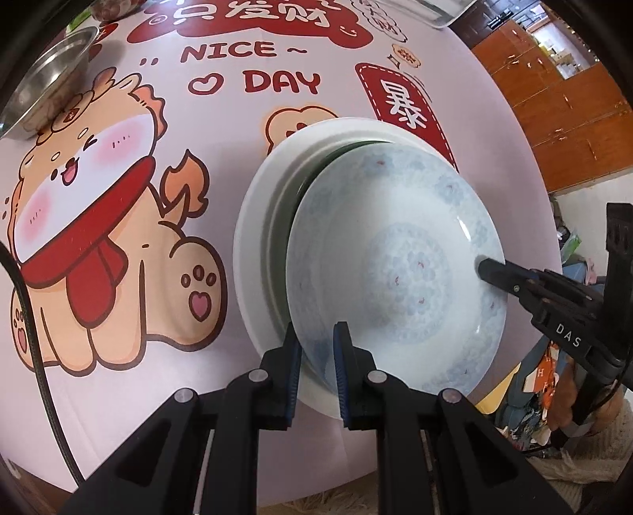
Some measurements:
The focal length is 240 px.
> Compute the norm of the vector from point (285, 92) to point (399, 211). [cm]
I get 13.5 cm.
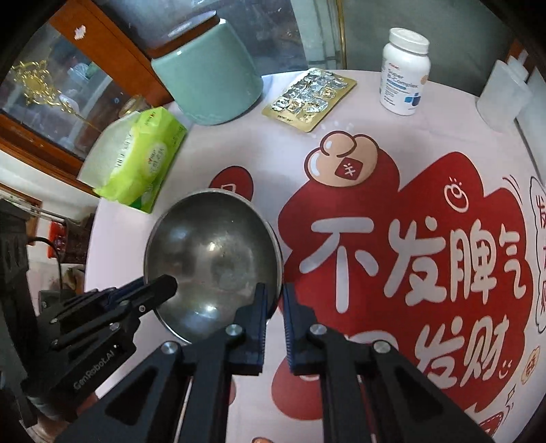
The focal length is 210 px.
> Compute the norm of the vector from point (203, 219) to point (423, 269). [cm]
I get 18.7 cm.
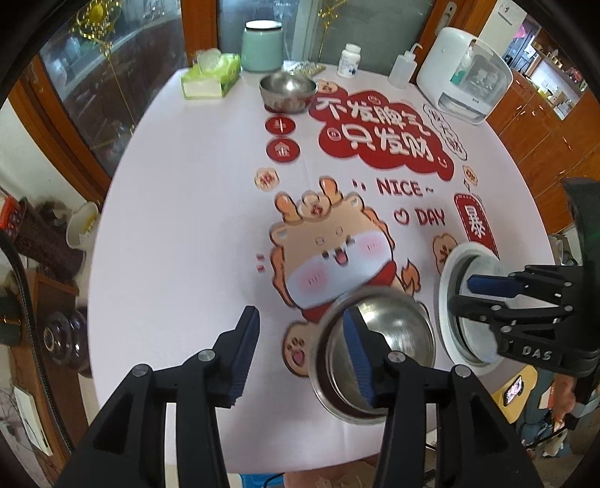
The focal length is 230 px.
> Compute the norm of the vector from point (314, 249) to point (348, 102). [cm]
I get 37.6 cm.
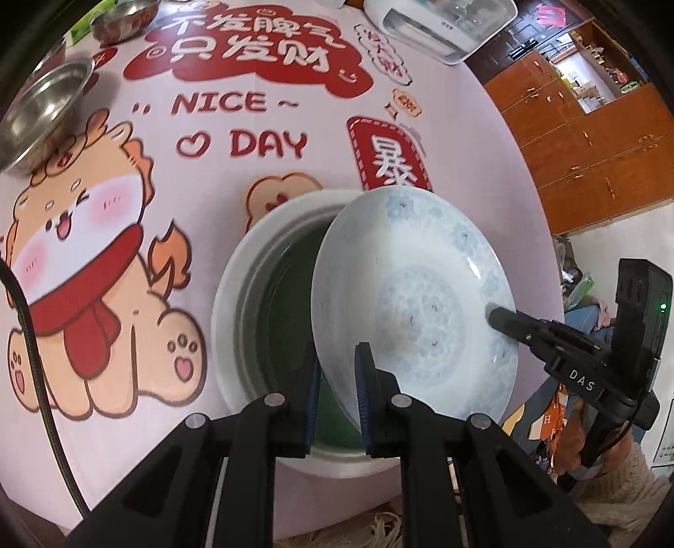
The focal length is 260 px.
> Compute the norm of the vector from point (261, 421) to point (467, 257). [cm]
I get 18.7 cm.
